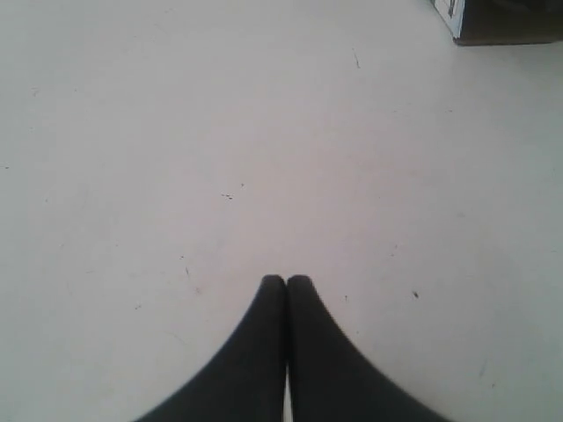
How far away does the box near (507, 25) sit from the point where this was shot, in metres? ~0.442m
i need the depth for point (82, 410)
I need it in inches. ~8.2in
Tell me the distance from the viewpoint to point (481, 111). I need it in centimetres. ~37.4cm
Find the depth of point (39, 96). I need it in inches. ~16.5in
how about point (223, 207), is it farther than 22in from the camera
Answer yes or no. No
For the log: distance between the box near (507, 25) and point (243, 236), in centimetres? ~36.0cm
